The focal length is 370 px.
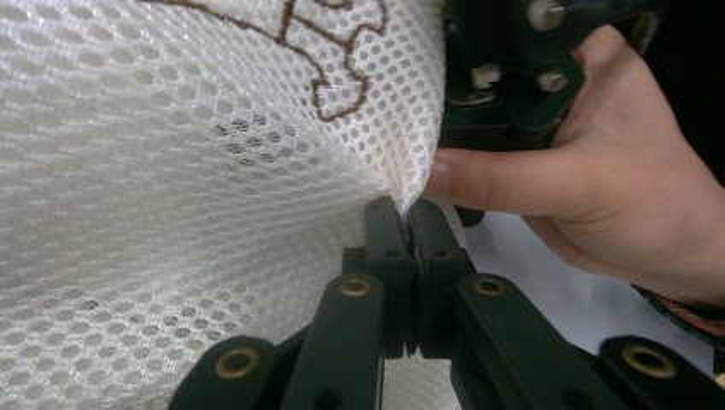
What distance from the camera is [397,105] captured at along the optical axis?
0.122 m

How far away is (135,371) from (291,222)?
2.33 inches

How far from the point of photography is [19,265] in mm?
88

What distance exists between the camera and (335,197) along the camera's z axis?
12.4 cm

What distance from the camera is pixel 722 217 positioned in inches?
5.34

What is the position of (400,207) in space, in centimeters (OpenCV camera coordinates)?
(1.2, 0.1, 11.6)

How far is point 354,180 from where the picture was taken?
124 millimetres

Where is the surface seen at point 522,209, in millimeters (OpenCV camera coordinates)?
(57, 1, 132)

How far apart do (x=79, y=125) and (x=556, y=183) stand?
0.137 metres

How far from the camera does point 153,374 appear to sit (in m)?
0.098

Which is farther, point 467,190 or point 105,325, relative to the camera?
point 467,190

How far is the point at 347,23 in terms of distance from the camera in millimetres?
112

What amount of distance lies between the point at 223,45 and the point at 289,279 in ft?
0.260

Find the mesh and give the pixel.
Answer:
(214, 212)

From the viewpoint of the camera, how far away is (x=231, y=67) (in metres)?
0.110

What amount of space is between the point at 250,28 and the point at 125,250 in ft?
0.255

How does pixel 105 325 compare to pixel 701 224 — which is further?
pixel 701 224

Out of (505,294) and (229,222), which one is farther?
(229,222)
